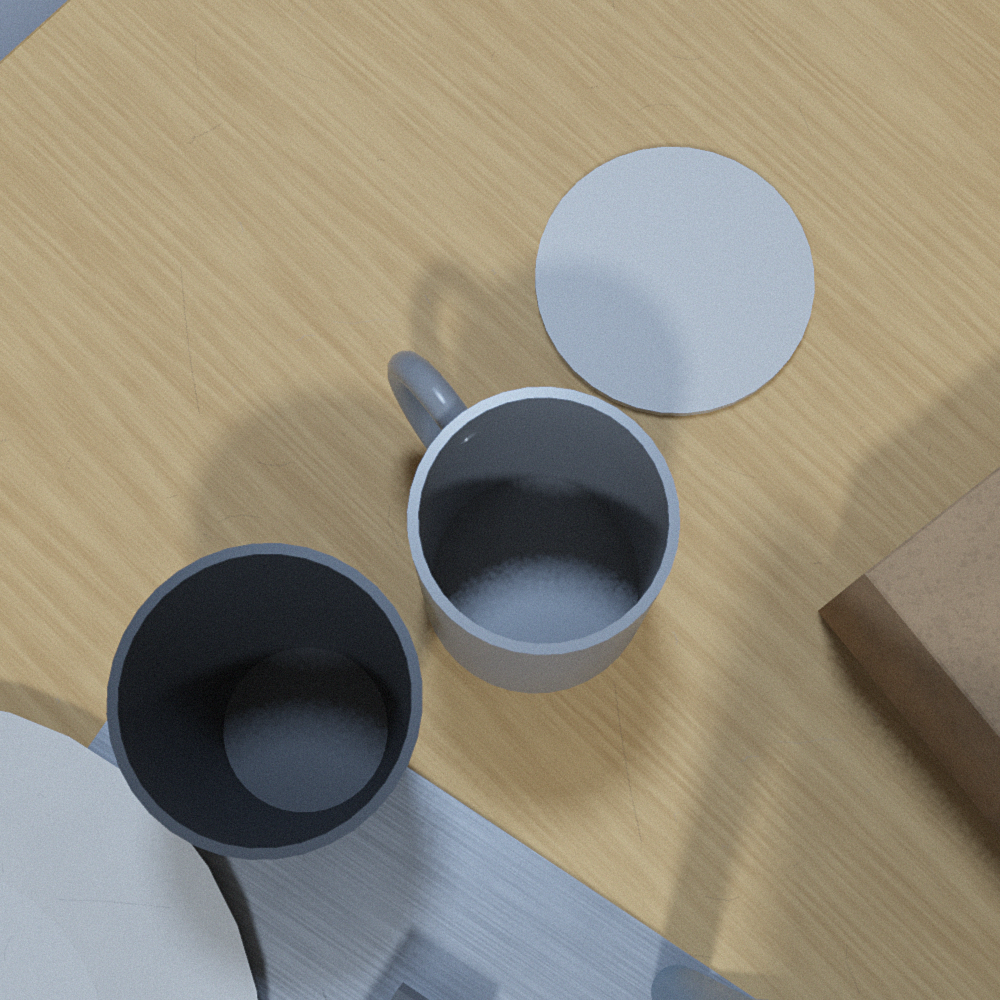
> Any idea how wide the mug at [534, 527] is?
about 75 millimetres
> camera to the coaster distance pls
about 614 millimetres
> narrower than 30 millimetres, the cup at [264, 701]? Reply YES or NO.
NO
